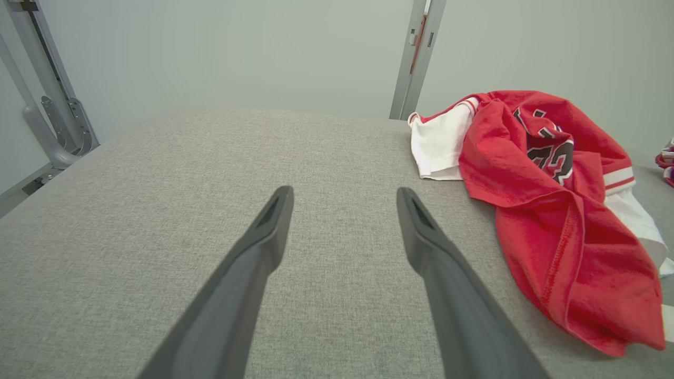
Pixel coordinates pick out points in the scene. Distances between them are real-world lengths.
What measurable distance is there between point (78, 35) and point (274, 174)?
84.4cm

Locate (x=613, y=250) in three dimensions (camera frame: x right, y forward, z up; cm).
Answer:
(21.6, 18.7, -5.4)

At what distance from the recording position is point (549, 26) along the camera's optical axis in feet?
2.134

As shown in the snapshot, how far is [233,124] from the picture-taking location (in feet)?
1.322

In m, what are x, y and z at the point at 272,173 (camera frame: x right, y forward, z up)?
(-0.074, 0.297, 0.008)

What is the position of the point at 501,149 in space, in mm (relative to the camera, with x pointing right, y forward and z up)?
(171, 261, 32)

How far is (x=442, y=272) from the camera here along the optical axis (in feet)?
0.236

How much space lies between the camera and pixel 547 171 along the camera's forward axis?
0.244m

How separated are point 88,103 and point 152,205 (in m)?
0.847

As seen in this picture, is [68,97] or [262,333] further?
[68,97]

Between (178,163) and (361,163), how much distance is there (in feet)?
0.730

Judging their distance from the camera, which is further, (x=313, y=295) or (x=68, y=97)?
(x=68, y=97)

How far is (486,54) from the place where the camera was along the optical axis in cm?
69.5

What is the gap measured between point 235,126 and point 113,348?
0.308 metres

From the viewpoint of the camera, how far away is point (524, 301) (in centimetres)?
20.2

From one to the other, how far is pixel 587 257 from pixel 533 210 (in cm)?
5.3

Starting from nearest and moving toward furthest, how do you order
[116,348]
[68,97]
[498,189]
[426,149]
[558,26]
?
[116,348] < [498,189] < [426,149] < [558,26] < [68,97]

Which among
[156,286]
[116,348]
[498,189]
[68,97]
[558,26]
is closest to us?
[116,348]

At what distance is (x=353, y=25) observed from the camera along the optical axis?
662 mm

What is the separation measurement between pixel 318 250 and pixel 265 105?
66.6cm

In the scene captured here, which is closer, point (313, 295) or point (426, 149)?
point (313, 295)

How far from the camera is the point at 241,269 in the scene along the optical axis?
7.0 centimetres

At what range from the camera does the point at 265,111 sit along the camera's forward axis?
468 mm
